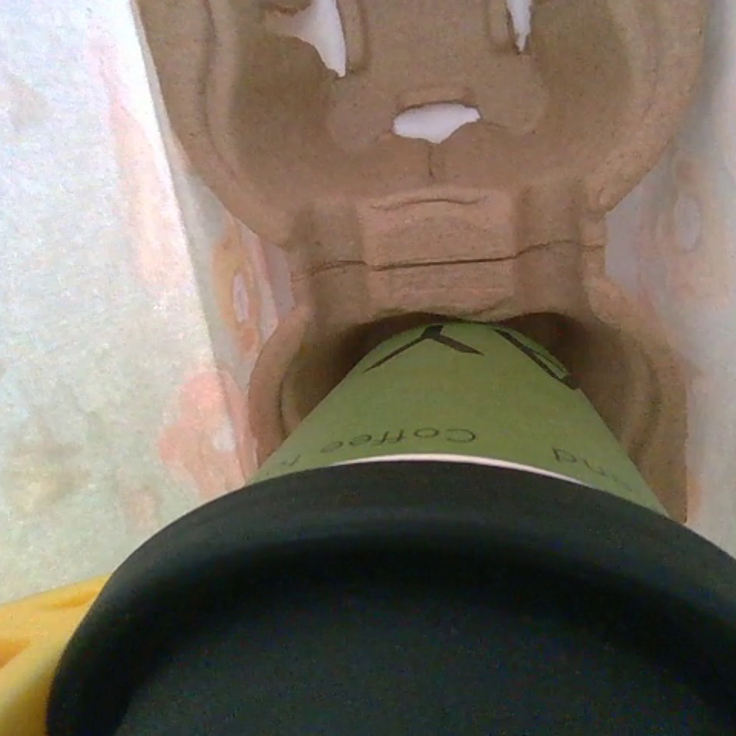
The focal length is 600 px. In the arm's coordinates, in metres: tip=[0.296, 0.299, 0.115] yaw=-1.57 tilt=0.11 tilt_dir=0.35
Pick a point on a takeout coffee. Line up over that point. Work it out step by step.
Takeout coffee: pixel (454, 407)
Where the gripper would land: (435, 368)
Error right in the picture ~ 0.004 m
Error up in the picture ~ 0.030 m (measured in the arm's xy plane; from this camera angle, the point appears below the landing spot)
Picture right, in the arm's axes = (cos(yaw), sin(yaw)) = (cos(-1.57), sin(-1.57)) = (0.001, -1.000)
Picture up, in the arm's axes = (-sin(yaw), cos(yaw)) = (1.000, 0.001)
Move = error right * picture right + error up * picture up = 0.004 * (0.001, -1.000) + 0.030 * (1.000, 0.001) = (0.030, -0.004) m
Goal = tip + move = (0.296, 0.299) + (0.030, -0.004) = (0.326, 0.295) m
Distance to move = sqrt(0.030**2 + (-0.004)**2) = 0.030 m
Lined up already (within 0.02 m)? 0.030 >= 0.02, so no
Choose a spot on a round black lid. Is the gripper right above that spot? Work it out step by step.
Round black lid: pixel (423, 598)
Where the gripper would land: (435, 368)
Error right in the picture ~ 0.001 m
Error up in the picture ~ 0.026 m (measured in the arm's xy plane; from this camera angle, the point appears below the landing spot)
Picture right, in the arm's axes = (cos(yaw), sin(yaw)) = (cos(-1.57), sin(-1.57)) = (0.001, -1.000)
Picture up, in the arm's axes = (-sin(yaw), cos(yaw)) = (1.000, 0.001)
Move = error right * picture right + error up * picture up = 0.001 * (0.001, -1.000) + 0.026 * (1.000, 0.001) = (0.026, -0.001) m
Goal = tip + move = (0.296, 0.299) + (0.026, -0.001) = (0.322, 0.298) m
Distance to move = sqrt(0.026**2 + (-0.001)**2) = 0.026 m
Lined up (within 0.02 m)? 0.026 >= 0.02, so no
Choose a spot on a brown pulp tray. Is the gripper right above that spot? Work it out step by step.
Brown pulp tray: pixel (423, 140)
Where the gripper would land: (435, 368)
Error right in the picture ~ -0.003 m
Error up in the picture ~ 0.067 m
Picture right, in the arm's axes = (cos(yaw), sin(yaw)) = (cos(-1.57), sin(-1.57)) = (0.001, -1.000)
Picture up, in the arm's axes = (-sin(yaw), cos(yaw)) = (1.000, 0.001)
Move = error right * picture right + error up * picture up = -0.003 * (0.001, -1.000) + 0.067 * (1.000, 0.001) = (0.067, 0.003) m
Goal = tip + move = (0.296, 0.299) + (0.067, 0.003) = (0.363, 0.302) m
Distance to move = sqrt(0.067**2 + 0.003**2) = 0.067 m
Lined up (within 0.02 m)? 0.067 >= 0.02, so no
